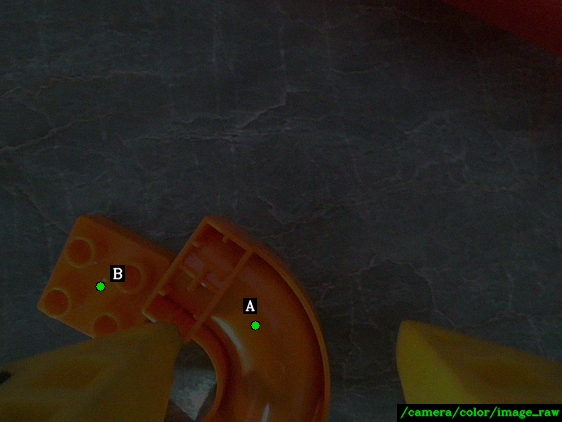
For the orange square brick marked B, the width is 2.8 cm.
